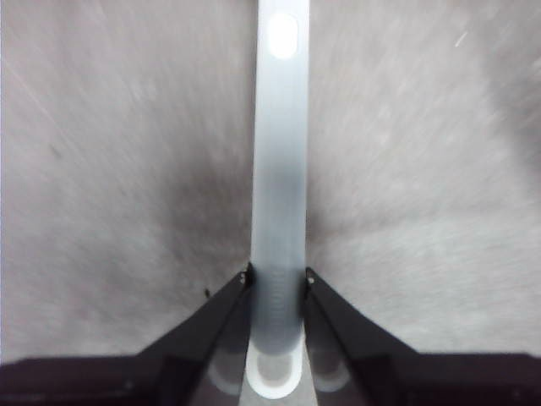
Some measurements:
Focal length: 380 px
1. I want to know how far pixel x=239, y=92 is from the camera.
About 26.4 centimeters
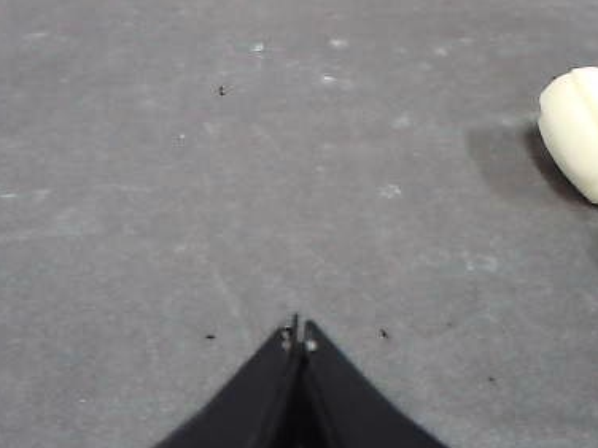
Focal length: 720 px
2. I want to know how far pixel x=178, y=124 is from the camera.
About 45.6 centimeters
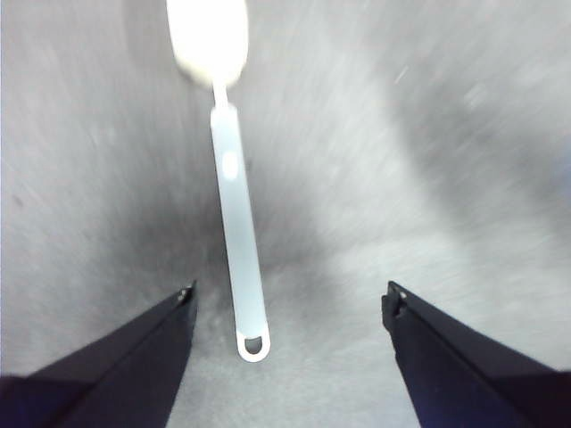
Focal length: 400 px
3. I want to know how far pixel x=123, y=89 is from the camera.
About 29.5 centimeters
